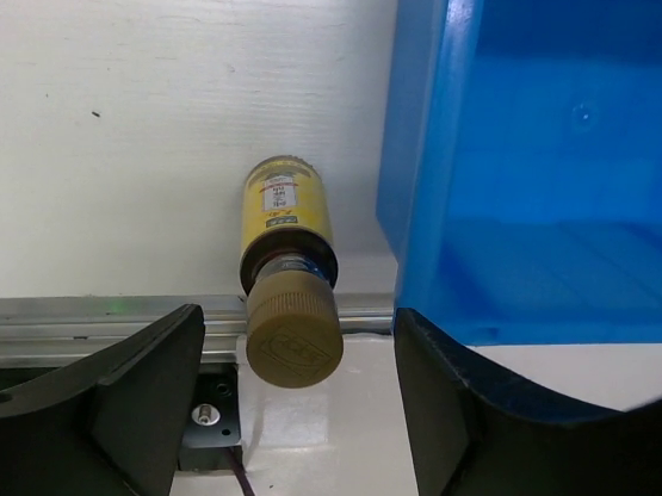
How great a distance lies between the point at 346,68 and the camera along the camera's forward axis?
9.65 inches

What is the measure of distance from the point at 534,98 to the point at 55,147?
10.24 inches

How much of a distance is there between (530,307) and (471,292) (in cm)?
2.5

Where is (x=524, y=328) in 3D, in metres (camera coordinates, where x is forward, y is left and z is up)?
(0.191, -0.078, -0.033)

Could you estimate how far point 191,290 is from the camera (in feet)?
0.95

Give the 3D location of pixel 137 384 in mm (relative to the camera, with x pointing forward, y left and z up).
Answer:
(94, 40, -28)

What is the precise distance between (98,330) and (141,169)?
4.50 inches

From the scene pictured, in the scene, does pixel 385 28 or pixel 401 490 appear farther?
pixel 401 490

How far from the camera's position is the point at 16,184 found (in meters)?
0.25

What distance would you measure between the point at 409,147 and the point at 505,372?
114mm

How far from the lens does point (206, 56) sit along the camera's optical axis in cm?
23.5

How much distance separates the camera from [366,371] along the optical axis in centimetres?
32.6

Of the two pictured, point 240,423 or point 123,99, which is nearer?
point 123,99

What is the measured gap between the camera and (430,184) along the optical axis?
0.16 meters

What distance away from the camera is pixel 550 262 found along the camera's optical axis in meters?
0.24

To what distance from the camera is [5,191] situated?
251 mm

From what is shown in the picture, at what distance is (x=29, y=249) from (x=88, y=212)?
4.5 cm

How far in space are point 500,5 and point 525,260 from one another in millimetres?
128

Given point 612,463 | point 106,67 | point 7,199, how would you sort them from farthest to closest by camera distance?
point 7,199
point 106,67
point 612,463

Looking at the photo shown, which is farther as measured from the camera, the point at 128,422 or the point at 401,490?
the point at 401,490

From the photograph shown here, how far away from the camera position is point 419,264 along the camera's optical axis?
6.79 inches

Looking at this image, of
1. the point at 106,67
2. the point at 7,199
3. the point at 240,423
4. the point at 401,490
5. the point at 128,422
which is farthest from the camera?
the point at 401,490

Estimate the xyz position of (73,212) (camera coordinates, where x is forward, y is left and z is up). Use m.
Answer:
(0.261, 0.147, 0.020)
